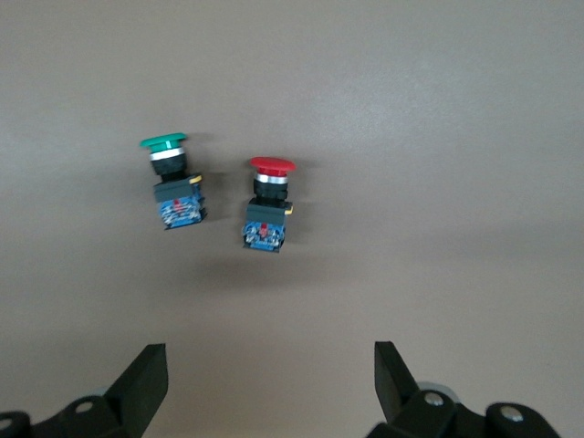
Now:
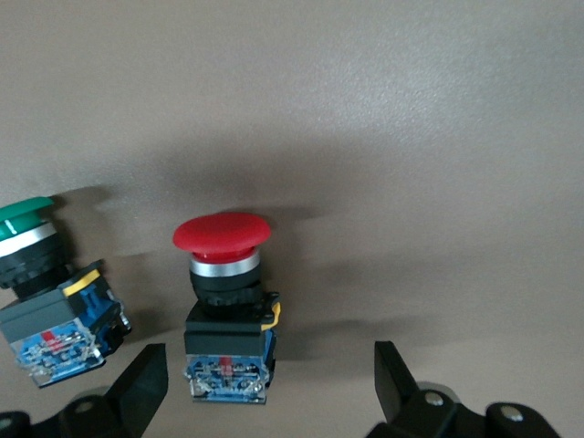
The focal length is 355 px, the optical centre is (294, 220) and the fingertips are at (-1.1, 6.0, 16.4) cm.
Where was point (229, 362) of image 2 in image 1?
[266, 227]
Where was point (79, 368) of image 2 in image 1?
[187, 222]
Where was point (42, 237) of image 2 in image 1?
[180, 153]
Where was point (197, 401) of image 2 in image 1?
[245, 247]
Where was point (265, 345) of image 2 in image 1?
[285, 222]
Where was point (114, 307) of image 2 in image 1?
[203, 198]
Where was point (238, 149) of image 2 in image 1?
[284, 126]
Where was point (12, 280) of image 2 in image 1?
[166, 170]
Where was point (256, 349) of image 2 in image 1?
[281, 222]
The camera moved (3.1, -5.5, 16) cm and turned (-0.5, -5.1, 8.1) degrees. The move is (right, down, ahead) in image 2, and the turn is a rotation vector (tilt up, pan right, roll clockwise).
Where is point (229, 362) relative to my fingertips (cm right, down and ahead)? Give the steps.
Match in image 1: (266, 227)
Lens distortion: small
Corrected for the turn = (266, 227) rotated by (0.5, 5.1, -8.1) degrees = (299, 226)
Disparity in y = 226 - 362 = -136 px
Pixels from centre = 226 - 220 = 6 px
Depth = (focal length · move down - pixels from centre · move ahead) / disparity = (355 · (-5.5) - 6 · 16) / (-136) = (-1952.5 - 96) / (-136) = -2048.5 / (-136) = 15.1 cm
Right of the camera = (x - centre x) · depth / focal length = (229 - 294) · 15.1 / 355 = -2.8 cm
Down from the camera = (y - centre y) · depth / focal length = (362 - 220) · 15.1 / 355 = 6.0 cm
Offset = (right, down, depth) - fingertips = (-2.8, 6.0, 15.1) - (-1.1, 6.0, 16.4) = (-1.7, 0.0, -1.3) cm
If I closed now, would that point be between the fingertips? yes
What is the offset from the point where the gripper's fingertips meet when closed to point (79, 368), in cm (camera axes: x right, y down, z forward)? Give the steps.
Match in image 1: (187, 222)
Lens distortion: small
Corrected for the turn = (187, 222) rotated by (0.5, 5.1, -8.1) degrees = (222, 231)
Disparity in x = 222 - 79 = 143 px
Pixels from centre = 222 - 294 = -72 px
Depth = (focal length · move right - pixels from centre · move ahead) / disparity = (355 · 3.1 - (-72) · 16) / 143 = (1100.5 - (-1152)) / 143 = 2252.5 / 143 = 15.8 cm
Right of the camera = (x - centre x) · depth / focal length = (79 - 294) · 15.8 / 355 = -9.6 cm
Down from the camera = (y - centre y) · depth / focal length = (368 - 220) · 15.8 / 355 = 6.6 cm
Offset = (right, down, depth) - fingertips = (-9.6, 6.6, 15.8) - (-1.1, 6.0, 16.4) = (-8.5, 0.6, -0.6) cm
If I closed now, would that point be between the fingertips? no
